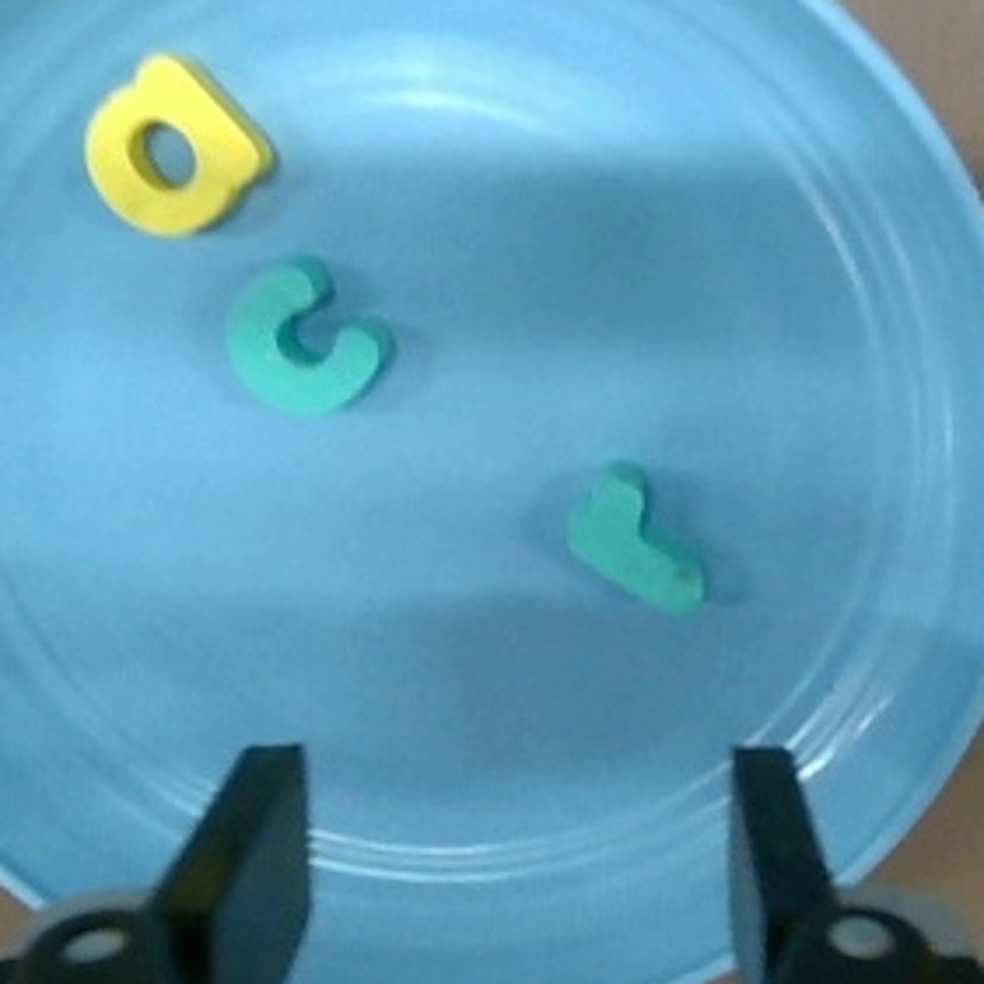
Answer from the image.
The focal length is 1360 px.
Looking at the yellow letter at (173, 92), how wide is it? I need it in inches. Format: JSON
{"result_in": 1.0}
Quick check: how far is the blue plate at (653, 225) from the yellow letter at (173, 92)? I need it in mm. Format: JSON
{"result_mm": 78}
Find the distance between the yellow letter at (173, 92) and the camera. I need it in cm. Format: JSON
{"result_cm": 21.2}
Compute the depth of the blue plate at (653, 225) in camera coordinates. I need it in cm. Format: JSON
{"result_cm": 21.9}
